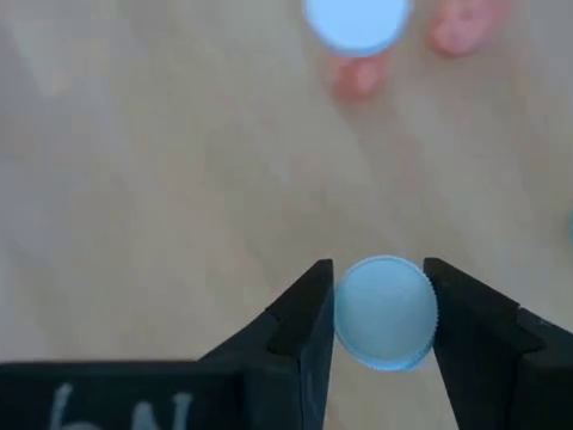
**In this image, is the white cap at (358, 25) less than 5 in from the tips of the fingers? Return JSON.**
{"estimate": true}

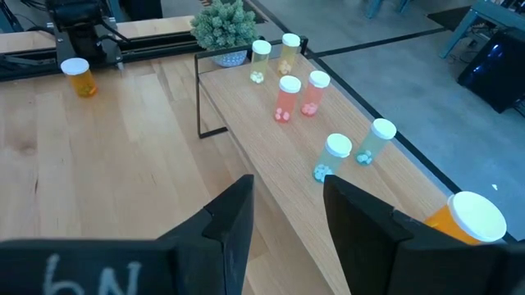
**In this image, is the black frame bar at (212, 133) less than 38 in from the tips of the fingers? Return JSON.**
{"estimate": true}

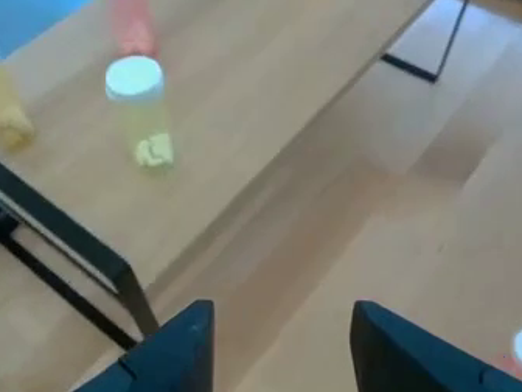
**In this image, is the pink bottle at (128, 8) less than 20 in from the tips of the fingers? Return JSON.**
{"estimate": true}

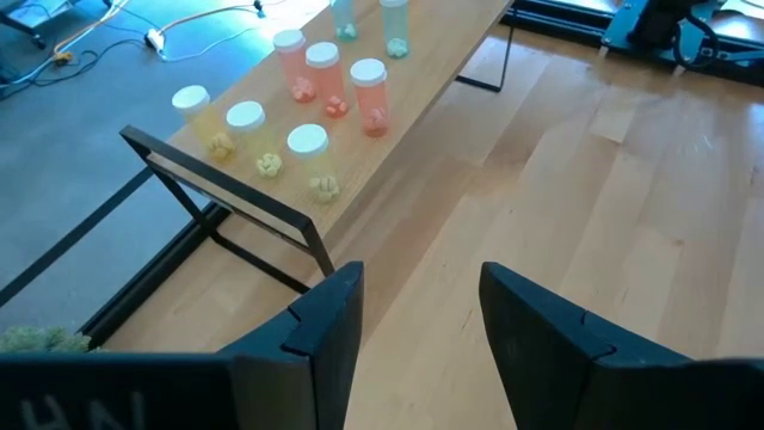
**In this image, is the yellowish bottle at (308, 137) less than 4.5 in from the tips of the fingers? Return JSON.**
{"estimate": false}

